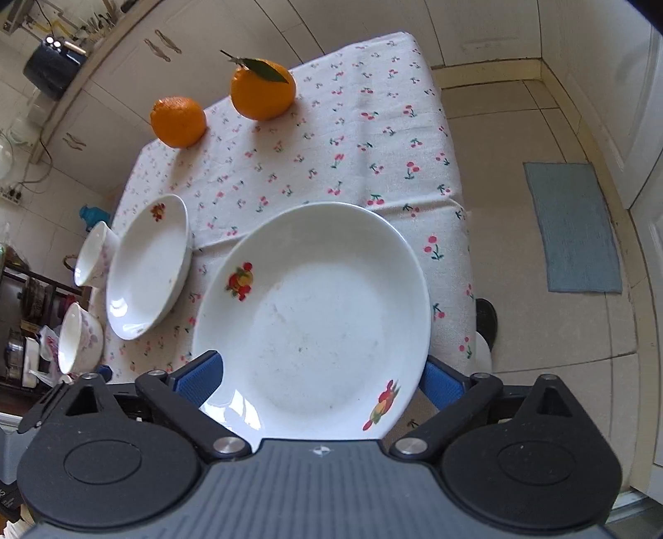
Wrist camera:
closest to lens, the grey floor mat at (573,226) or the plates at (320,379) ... plates
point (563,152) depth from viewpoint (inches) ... 25.6
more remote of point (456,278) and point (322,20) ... point (322,20)
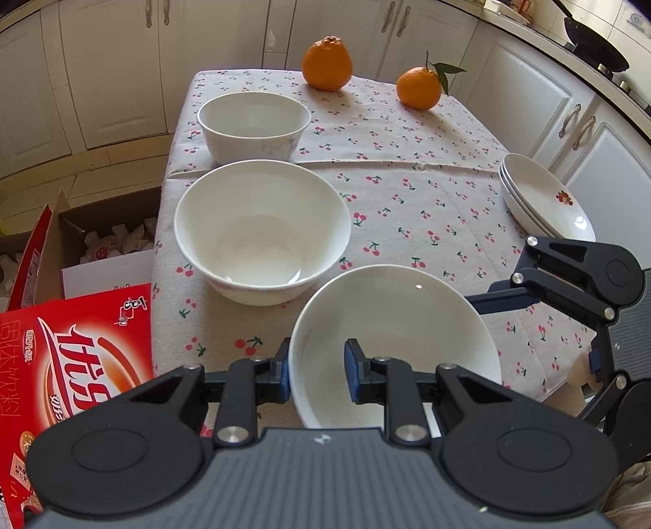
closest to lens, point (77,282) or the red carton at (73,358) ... red carton at (73,358)
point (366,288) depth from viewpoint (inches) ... 6.6
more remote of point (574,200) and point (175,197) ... point (574,200)
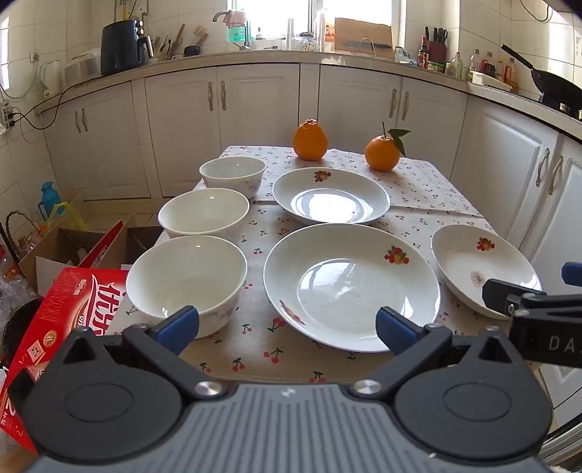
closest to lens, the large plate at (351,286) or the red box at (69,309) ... large plate
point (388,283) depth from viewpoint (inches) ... 11.5
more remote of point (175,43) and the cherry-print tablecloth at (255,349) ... point (175,43)
